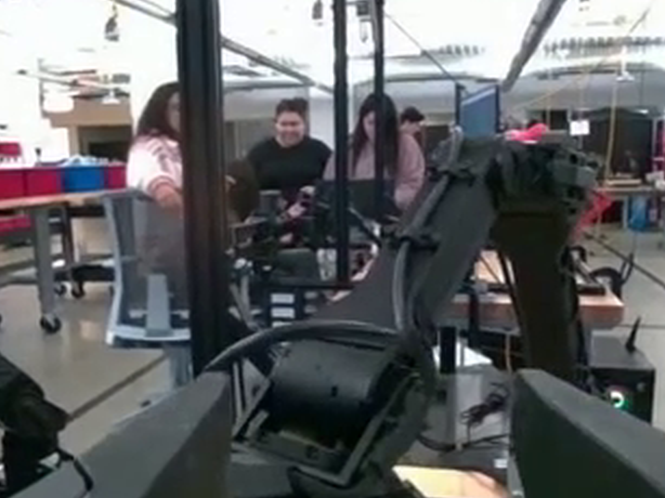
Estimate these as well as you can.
Prompt: Is pixel (102, 403) further away from the camera than pixel (126, 55)? (Y/N)
Response: N

Prompt: Camera-to-pixel (421, 57) range?
Response: Approximately 5.23 m

Prompt: Can you tell how far pixel (193, 191) is from the camera?
Response: Approximately 0.69 m

